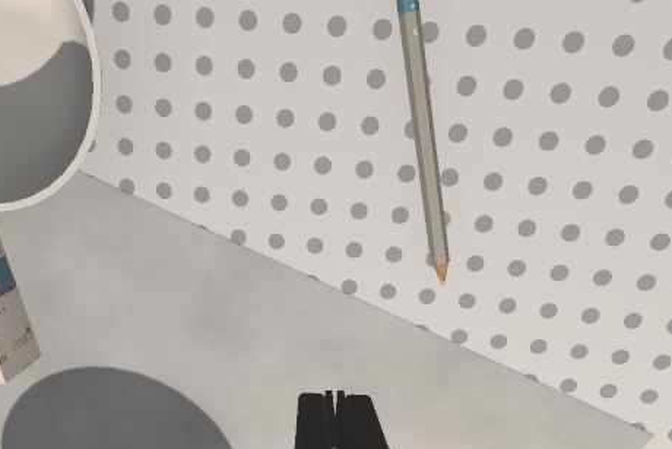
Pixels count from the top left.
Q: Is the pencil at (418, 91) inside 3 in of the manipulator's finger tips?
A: No
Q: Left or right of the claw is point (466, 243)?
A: To reach point (466, 243), the hand has to go right.
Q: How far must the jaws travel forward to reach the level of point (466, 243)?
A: The approach-axis offset between the TCP and point (466, 243) is 4.3 in.
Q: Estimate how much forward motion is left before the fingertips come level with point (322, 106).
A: The along-axis distance from the fingertips to point (322, 106) works out to 4.6 in.
